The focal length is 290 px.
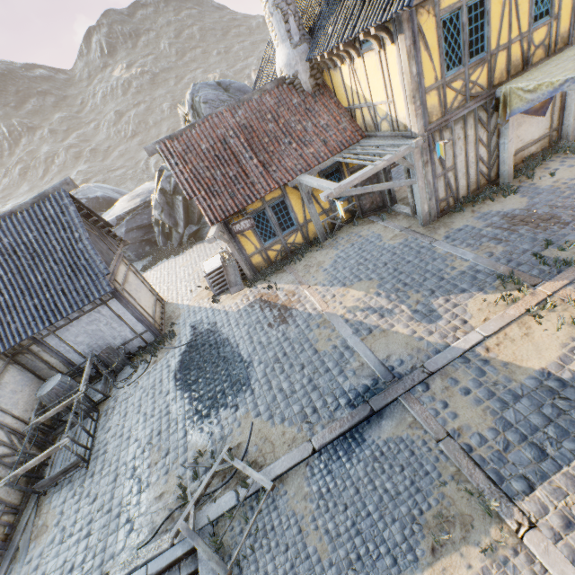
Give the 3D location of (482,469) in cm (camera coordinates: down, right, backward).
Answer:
(288, 308, -455)

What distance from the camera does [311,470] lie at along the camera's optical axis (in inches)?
220

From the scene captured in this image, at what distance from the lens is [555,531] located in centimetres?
379

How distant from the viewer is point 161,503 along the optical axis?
20.5 feet

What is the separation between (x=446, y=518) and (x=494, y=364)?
292cm

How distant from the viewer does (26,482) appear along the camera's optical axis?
26.5 ft

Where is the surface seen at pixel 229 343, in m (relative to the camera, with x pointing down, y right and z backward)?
(1.86, -1.92, -9.51)

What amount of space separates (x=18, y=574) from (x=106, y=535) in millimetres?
2245

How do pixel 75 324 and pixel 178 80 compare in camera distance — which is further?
pixel 178 80

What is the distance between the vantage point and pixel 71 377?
1088cm

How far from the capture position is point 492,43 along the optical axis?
791 cm

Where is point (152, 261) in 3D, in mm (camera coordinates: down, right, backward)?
(-1684, -8892, -18906)

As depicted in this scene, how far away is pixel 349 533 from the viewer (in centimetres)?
465

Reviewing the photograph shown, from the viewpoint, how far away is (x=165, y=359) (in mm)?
10273

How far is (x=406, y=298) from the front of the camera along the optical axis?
7871mm

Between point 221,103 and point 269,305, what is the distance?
1327 cm

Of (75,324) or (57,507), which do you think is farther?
(75,324)

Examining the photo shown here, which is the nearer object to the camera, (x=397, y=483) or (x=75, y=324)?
(x=397, y=483)

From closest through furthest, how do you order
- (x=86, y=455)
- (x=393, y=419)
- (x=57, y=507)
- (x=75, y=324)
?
(x=393, y=419) → (x=57, y=507) → (x=86, y=455) → (x=75, y=324)

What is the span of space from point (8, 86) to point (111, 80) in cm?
2463

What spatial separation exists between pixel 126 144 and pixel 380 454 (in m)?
69.8

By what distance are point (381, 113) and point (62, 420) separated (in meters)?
14.5

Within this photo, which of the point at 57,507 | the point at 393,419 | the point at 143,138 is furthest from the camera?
the point at 143,138
